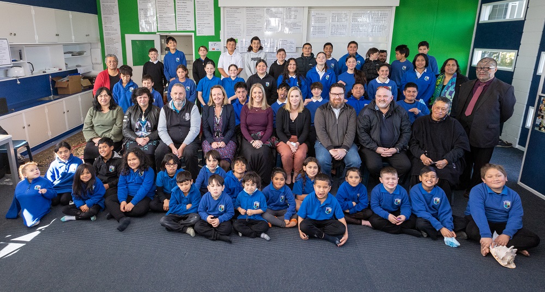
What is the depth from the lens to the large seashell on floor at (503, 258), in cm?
271.1
